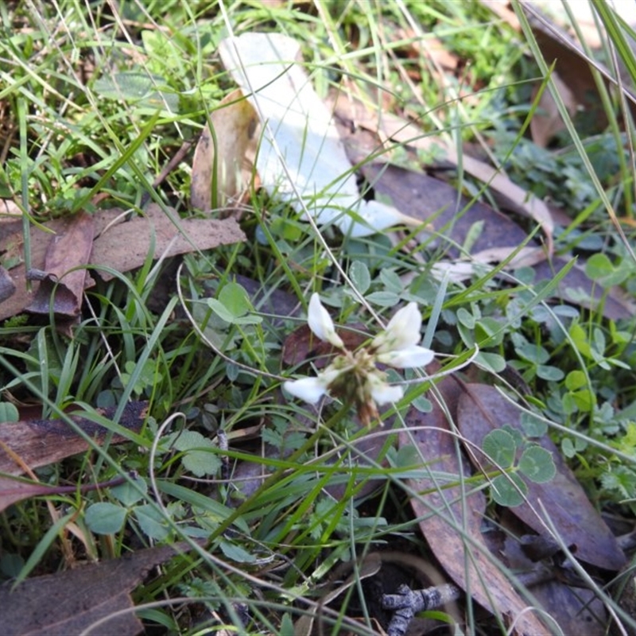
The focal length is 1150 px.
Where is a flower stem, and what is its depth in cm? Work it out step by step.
Position in the image: (282, 468)
Edge pixels: (209, 540), (350, 403)
Apparent span = √((350 − 209)² + (540 − 403)²) = 197 px
Actual span ≈ 3.1 cm
Distance from the camera = focal length × actual span ÷ apparent span = 1150 × 3.1 ÷ 197 = 18.1 cm
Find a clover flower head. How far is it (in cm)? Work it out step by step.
Position in the image: (362, 362)
Edge pixels: (288, 392), (420, 338)
Apparent span = √((420 − 288)² + (392 − 338)²) = 143 px
Actual span ≈ 2.1 cm
Distance from the camera = focal length × actual span ÷ apparent span = 1150 × 2.1 ÷ 143 = 16.9 cm
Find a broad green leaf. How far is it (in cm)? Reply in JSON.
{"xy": [197, 453], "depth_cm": 19.8}
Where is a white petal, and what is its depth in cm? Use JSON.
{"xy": [407, 357], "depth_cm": 17.0}
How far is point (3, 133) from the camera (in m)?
0.236
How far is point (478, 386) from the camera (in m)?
0.238
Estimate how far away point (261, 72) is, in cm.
26.5
